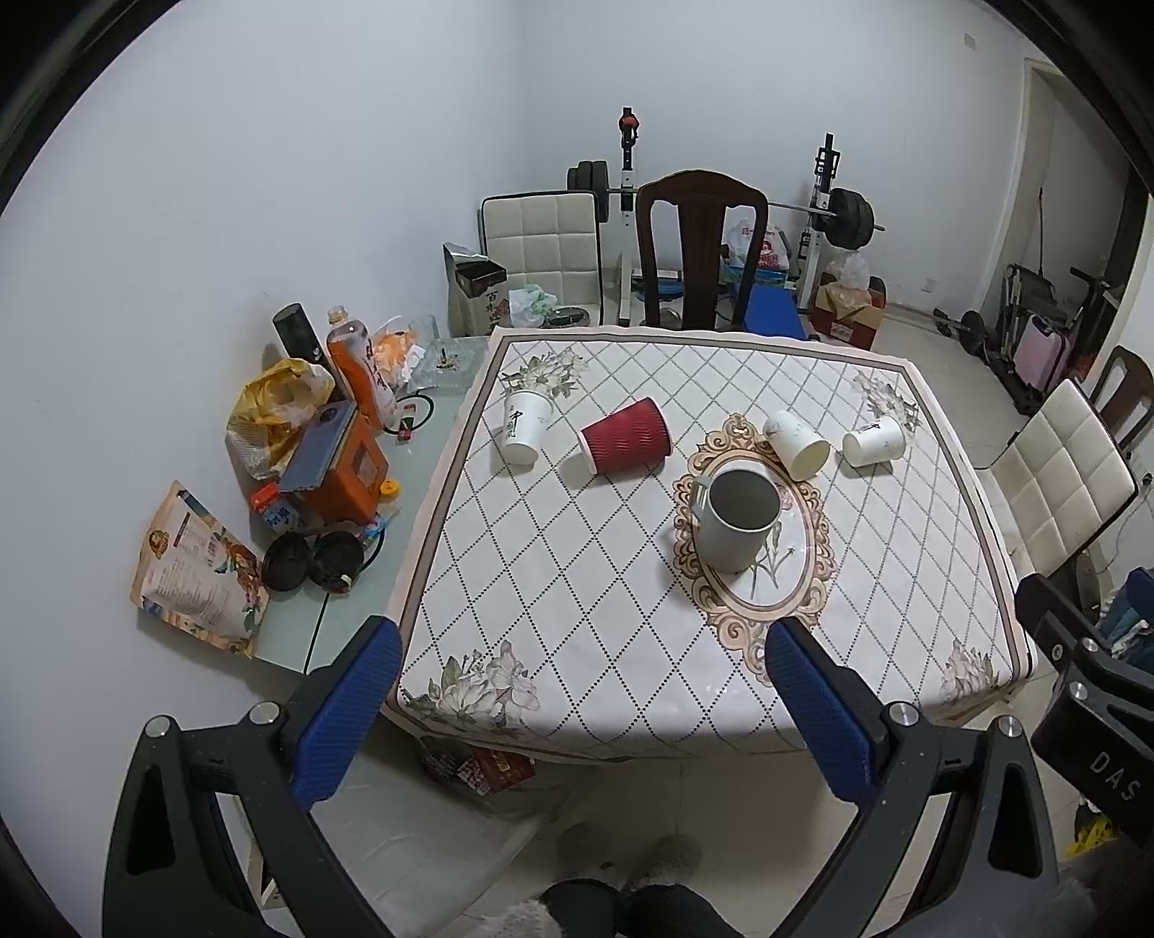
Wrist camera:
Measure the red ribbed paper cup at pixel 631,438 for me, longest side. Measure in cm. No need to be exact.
11 centimetres.
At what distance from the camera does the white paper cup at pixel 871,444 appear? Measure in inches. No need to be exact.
21 inches from the camera.
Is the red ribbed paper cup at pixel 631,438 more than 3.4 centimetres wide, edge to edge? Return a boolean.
true
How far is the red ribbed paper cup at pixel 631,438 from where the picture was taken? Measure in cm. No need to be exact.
Somewhere near 56 centimetres.
